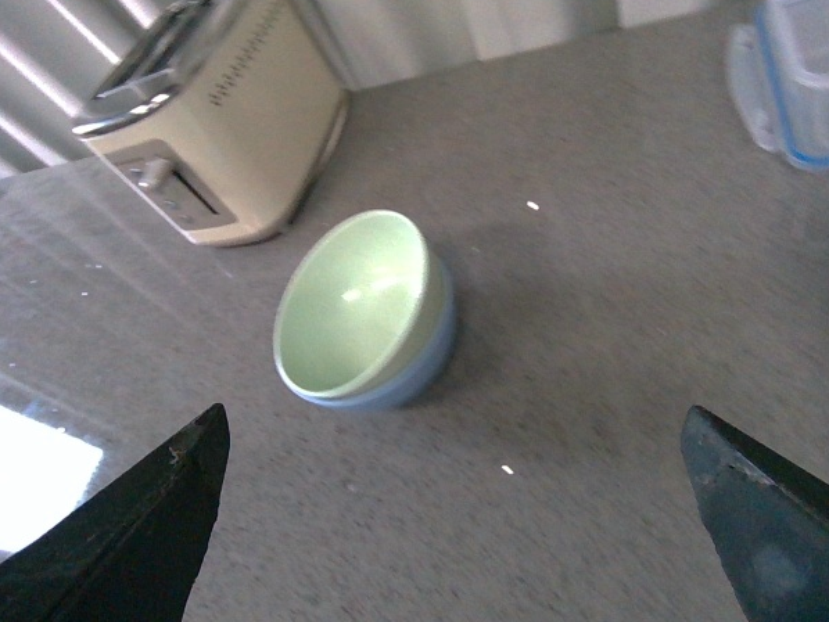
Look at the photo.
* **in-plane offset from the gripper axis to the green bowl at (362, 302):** 3.7 centimeters left; 15.1 centimeters down
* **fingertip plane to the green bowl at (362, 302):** 29.6 centimeters
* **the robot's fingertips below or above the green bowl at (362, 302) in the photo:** below
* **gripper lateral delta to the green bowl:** 3.7 centimeters left
